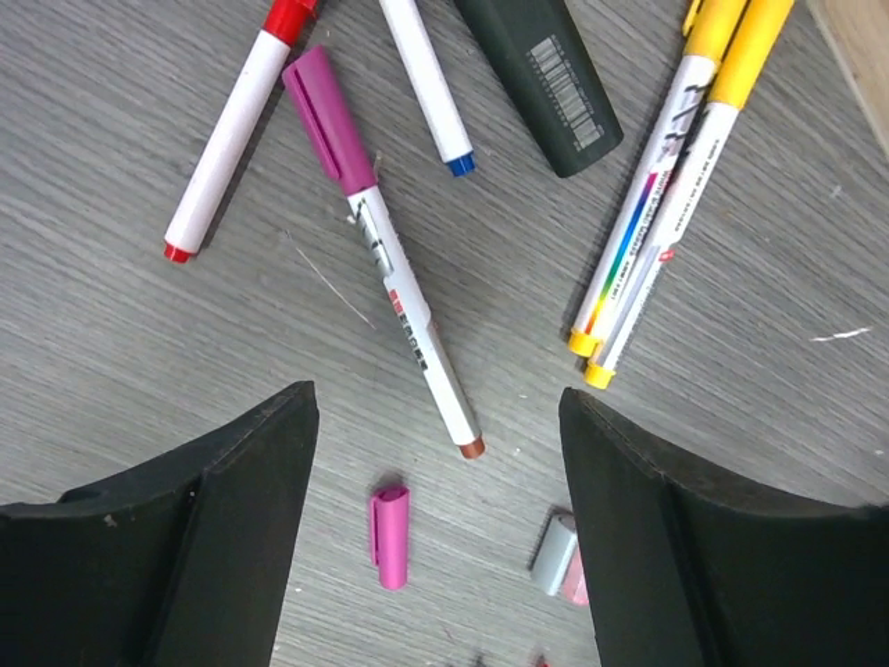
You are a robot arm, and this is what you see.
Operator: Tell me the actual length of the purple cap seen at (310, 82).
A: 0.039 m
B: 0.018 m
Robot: A
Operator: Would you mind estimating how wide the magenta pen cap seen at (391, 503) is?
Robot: 0.015 m
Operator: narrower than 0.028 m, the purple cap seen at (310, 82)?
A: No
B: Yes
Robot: B
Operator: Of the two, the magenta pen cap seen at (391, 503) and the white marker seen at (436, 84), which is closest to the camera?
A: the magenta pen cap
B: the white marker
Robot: B
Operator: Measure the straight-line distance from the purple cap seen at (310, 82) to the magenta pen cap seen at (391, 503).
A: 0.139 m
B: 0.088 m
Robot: A
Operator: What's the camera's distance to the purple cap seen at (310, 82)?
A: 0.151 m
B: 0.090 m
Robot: A
